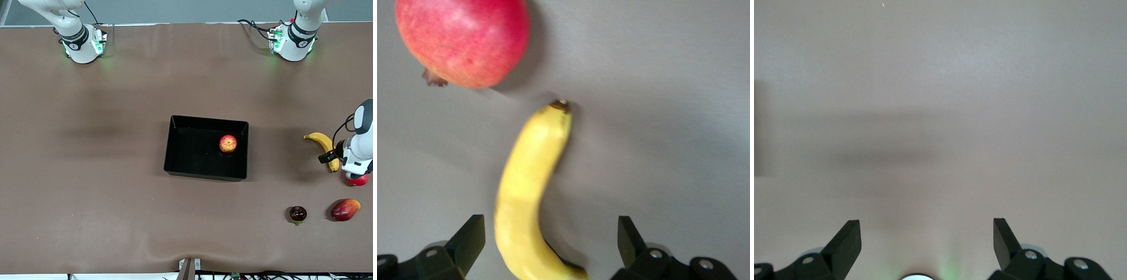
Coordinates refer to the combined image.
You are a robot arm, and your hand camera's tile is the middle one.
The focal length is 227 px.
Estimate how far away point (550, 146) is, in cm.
17.0
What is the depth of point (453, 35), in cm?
12.0
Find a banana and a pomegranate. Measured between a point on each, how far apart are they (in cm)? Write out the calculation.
Banana: pixel (529, 187), depth ≈ 18.0 cm
Pomegranate: pixel (462, 40), depth ≈ 12.1 cm
Gap across the image ≈ 9.4 cm
Depth gap = 18.0 - 12.1 = 5.9 cm
Total distance = √(gap across the image² + depth gap²) = √(9.4² + 5.9²) = 11.1 cm
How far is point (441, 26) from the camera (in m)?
0.12
